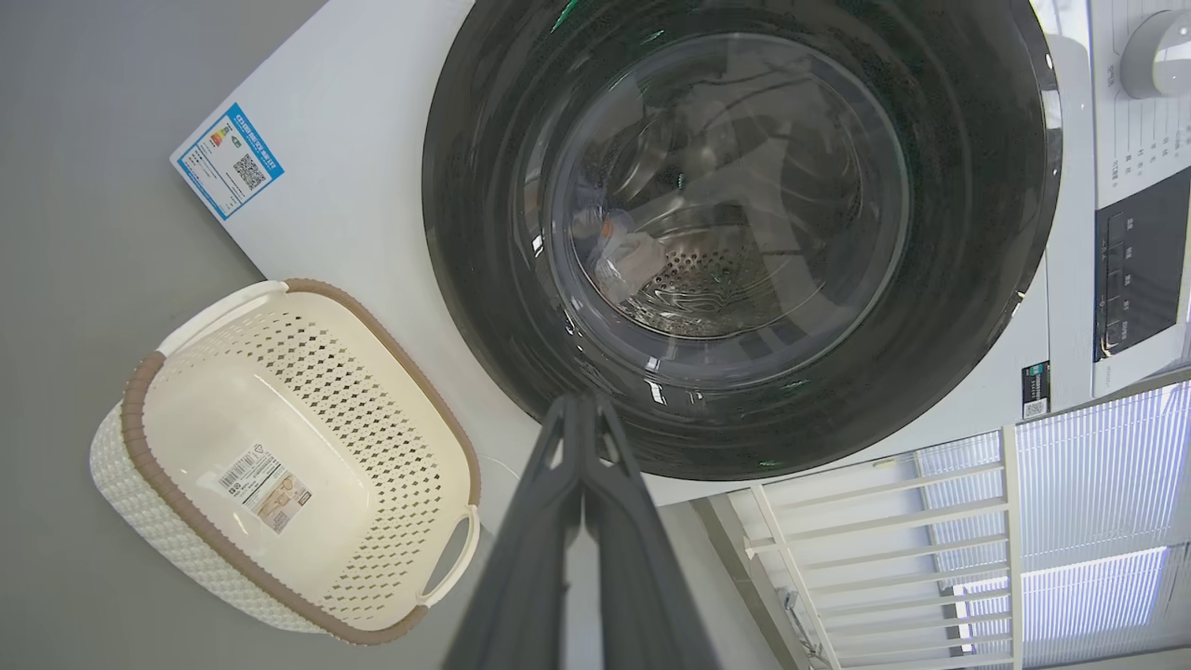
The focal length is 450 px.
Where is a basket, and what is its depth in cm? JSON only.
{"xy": [307, 364], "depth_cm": 43.9}
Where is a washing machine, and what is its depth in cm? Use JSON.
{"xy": [373, 187], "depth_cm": 37.3}
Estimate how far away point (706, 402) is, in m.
0.42
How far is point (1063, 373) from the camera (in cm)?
36.4
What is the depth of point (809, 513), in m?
1.41
